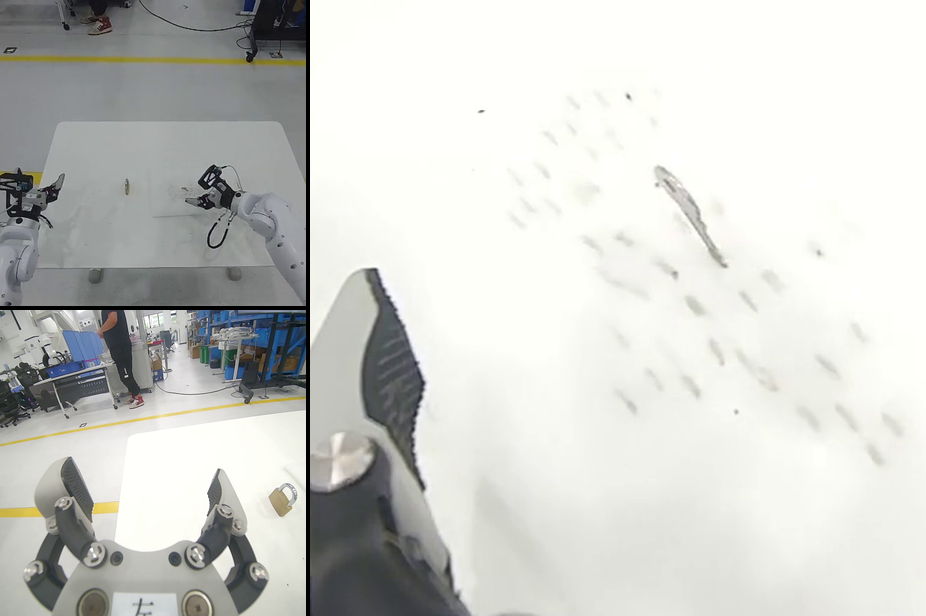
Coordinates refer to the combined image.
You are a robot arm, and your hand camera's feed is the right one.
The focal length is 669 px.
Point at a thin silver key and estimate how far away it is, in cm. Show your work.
Location: (691, 216)
Opposite edges: (657, 165), (724, 257)
Apparent size = √((724 − 657)² + (257 − 165)²) = 114 px
Real size ≈ 3.7 cm
Depth = focal length × real size ÷ apparent size = 669 × 3.7 ÷ 114 = 21.7 cm
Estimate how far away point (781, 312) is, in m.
0.20
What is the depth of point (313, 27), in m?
0.23
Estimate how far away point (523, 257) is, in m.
0.20
